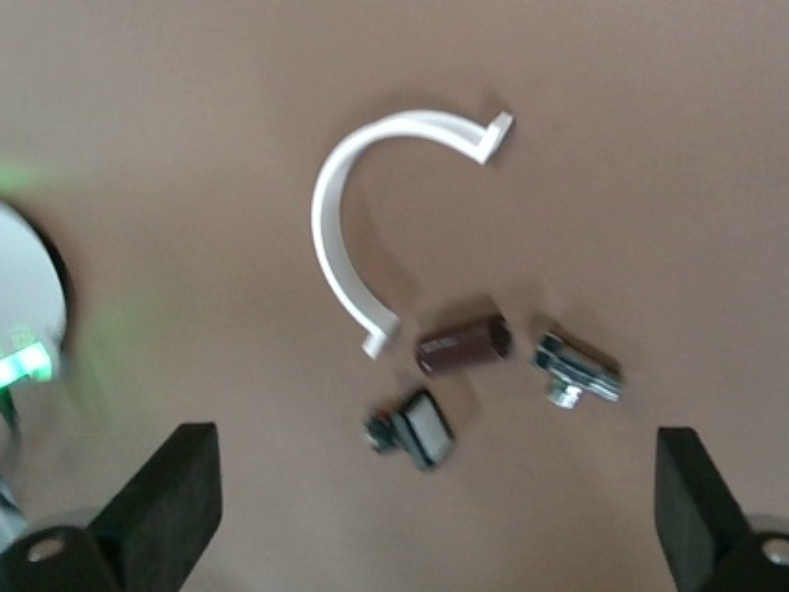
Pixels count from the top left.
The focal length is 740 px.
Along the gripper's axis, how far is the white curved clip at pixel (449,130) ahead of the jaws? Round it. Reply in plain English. Along where the gripper points, the separation between its tips and the white curved clip at pixel (449,130) is 29 cm.
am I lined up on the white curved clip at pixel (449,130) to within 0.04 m no
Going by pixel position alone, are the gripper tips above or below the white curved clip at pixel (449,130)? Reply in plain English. In the 2D image, the gripper tips are below the white curved clip at pixel (449,130).
